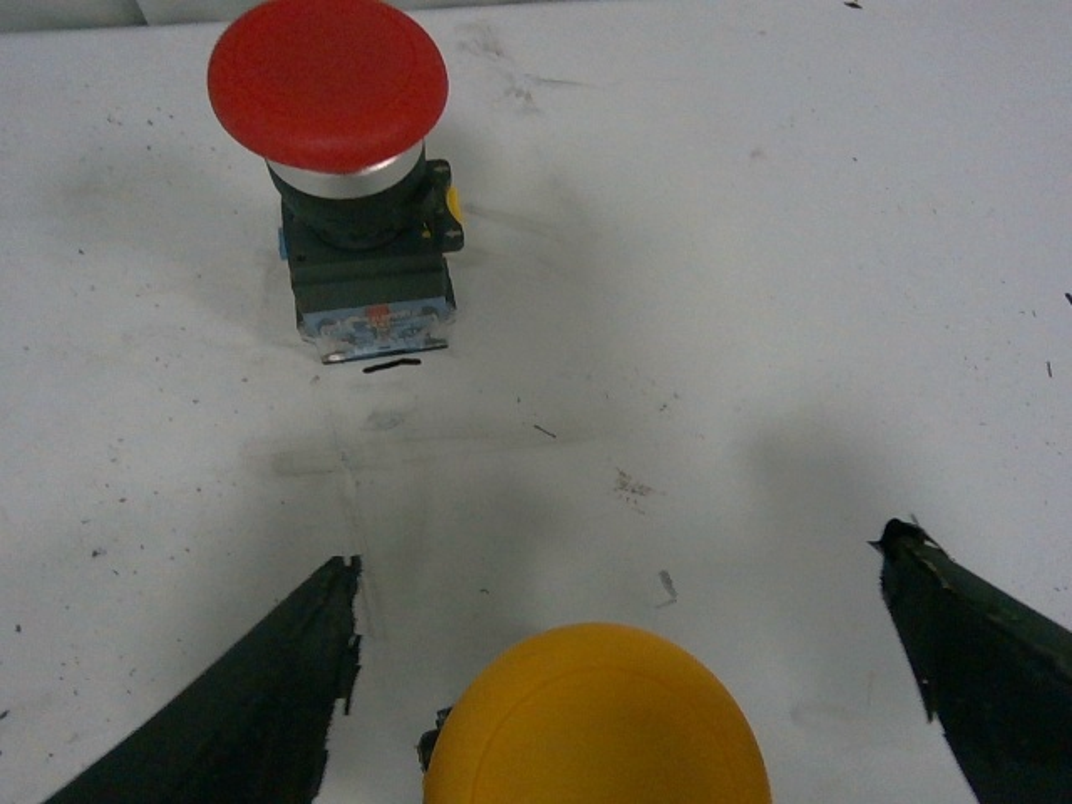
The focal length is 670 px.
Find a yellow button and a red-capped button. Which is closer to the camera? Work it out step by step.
Yellow button: pixel (595, 722), depth ≈ 7.2 cm
Red-capped button: pixel (330, 86), depth ≈ 11.0 cm
Compare the depths: 7.2 < 11.0
Answer: yellow button
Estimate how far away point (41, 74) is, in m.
0.20
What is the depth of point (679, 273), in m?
0.19
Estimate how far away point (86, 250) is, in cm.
17.4
